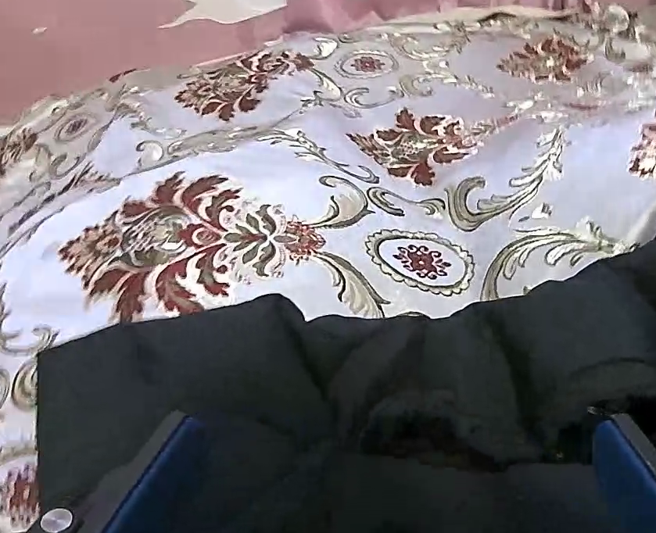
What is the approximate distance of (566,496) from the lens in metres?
0.14

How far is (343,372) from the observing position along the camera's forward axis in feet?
0.71

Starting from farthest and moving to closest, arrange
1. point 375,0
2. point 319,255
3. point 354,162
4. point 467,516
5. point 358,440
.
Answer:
point 375,0
point 354,162
point 319,255
point 358,440
point 467,516

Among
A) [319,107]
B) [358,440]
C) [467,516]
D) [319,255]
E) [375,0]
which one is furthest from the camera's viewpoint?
[375,0]

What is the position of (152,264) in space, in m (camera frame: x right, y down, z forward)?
(-0.116, -0.002, 0.305)

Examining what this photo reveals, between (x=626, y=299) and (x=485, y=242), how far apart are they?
137 mm

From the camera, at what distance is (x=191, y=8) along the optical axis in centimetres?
84.7

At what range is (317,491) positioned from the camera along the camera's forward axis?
162 mm

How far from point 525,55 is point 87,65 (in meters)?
0.85

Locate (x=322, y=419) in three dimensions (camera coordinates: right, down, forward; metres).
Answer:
(-0.003, 0.063, 0.193)

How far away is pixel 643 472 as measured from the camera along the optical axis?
0.07m

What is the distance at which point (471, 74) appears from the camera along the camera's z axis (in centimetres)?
60.6

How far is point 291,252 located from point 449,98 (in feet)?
1.19

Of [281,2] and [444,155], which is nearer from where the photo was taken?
[444,155]

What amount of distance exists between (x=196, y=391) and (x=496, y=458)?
0.13 metres

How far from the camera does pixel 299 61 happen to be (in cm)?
62.3

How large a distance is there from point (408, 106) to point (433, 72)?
0.10 m

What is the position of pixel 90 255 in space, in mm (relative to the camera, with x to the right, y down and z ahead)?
(-174, -9, 322)

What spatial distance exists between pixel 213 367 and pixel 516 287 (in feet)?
0.67

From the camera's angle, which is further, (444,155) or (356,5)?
(356,5)

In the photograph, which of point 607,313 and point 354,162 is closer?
point 607,313

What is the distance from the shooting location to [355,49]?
2.109ft

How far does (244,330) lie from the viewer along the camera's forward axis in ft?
0.74
